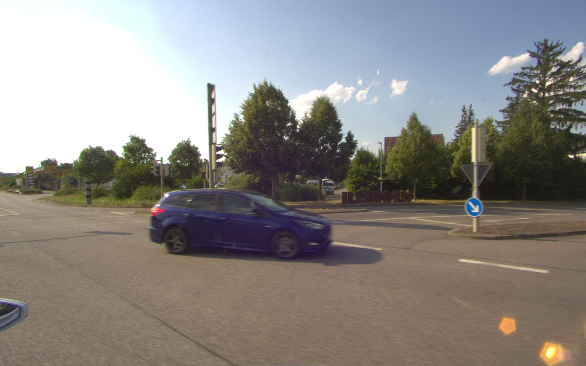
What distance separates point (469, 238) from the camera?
29.9ft

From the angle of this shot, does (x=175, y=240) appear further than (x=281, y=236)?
Yes

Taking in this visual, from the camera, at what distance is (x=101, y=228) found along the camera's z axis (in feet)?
38.0

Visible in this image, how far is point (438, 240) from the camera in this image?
344 inches

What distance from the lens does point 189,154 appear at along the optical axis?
4667cm

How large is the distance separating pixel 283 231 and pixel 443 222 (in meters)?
10.6

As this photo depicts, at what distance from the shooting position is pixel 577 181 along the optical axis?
31.5 m

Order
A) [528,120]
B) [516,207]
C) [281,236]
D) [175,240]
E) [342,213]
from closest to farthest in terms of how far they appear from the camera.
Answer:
[281,236], [175,240], [342,213], [516,207], [528,120]

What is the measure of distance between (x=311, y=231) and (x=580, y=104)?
40.7 meters

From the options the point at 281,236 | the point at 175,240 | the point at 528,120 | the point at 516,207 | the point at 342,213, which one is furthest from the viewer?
the point at 528,120

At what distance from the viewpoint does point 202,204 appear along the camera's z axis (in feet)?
23.2

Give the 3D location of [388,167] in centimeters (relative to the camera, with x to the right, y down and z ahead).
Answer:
(949, -198, 2981)

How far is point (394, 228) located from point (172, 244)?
808 centimetres

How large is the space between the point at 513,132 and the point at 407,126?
446 inches

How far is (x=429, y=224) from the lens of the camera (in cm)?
1344

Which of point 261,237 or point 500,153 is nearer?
point 261,237

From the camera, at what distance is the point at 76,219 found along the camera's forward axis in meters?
15.0

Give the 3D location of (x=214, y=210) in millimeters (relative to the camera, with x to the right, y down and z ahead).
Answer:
(-1838, 502, 6967)

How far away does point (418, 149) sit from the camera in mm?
30769

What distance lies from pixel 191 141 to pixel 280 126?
2647 cm

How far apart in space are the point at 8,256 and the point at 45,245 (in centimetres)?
126

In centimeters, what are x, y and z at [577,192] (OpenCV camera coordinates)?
(3000, 44, 3167)

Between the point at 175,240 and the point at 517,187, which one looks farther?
the point at 517,187
